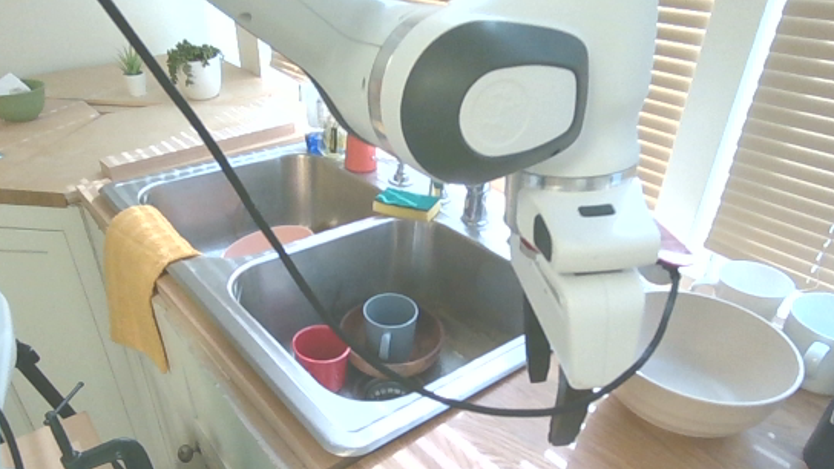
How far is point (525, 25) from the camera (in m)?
0.306
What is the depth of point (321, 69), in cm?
39.5
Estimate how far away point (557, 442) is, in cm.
47.7
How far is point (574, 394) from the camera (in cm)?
44.1
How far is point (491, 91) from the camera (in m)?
0.305
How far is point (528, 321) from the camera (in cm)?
53.0
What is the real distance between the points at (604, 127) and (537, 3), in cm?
8.5
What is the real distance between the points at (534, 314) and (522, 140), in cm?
22.3
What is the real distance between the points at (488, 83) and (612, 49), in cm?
8.7
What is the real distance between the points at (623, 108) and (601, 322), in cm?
12.6
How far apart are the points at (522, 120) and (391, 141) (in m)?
0.075
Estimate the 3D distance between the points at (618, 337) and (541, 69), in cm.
16.2
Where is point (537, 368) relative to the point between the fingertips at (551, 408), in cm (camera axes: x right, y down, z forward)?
-0.5, -3.2, 2.7
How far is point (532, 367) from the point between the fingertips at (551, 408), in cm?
4.3
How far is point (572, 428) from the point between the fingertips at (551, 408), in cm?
5.4
